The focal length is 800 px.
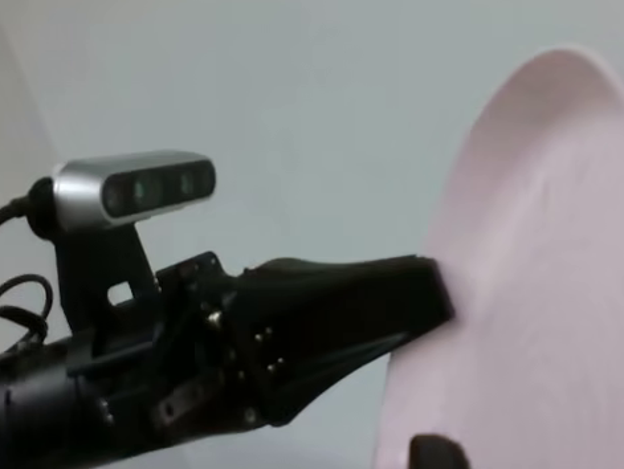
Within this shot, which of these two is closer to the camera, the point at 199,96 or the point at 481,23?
the point at 481,23

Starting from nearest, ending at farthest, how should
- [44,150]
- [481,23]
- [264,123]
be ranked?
[481,23], [264,123], [44,150]

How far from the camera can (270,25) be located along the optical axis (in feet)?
2.707

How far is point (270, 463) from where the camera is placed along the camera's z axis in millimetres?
1107

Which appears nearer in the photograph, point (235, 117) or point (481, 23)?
point (481, 23)

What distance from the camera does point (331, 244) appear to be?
0.877 meters

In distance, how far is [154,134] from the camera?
1034 millimetres

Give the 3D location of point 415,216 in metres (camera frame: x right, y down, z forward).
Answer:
(0.099, -0.017, 0.780)

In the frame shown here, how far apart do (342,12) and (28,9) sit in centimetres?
57.4

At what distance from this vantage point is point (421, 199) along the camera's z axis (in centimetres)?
76.6

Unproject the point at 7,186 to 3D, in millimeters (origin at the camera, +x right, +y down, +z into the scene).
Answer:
(-454, -72, 1198)

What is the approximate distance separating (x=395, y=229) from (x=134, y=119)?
16.62 inches

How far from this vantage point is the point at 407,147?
757 mm

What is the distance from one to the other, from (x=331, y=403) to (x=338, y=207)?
256 millimetres

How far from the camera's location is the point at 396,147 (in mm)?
765

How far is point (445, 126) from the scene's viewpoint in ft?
2.354

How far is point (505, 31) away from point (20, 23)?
0.779m

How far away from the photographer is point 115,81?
1.048 meters

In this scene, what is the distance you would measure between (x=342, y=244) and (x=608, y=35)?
360 millimetres

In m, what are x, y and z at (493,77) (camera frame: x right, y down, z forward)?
(0.147, -0.127, 0.672)

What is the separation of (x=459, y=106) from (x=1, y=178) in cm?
76.5

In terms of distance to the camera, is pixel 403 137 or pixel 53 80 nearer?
pixel 403 137

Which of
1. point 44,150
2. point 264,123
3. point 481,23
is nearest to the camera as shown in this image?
point 481,23
